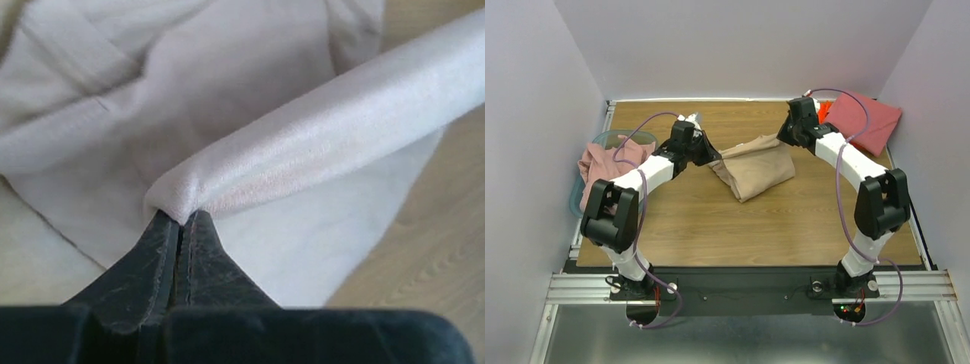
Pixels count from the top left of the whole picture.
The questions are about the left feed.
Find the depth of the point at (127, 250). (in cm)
23.9 cm.
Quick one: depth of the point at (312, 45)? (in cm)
30.4 cm.
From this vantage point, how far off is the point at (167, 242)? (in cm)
11.0 cm.
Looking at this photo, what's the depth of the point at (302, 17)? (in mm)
298 mm.
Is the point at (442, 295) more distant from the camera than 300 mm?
Yes.
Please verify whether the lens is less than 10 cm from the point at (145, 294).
Yes.
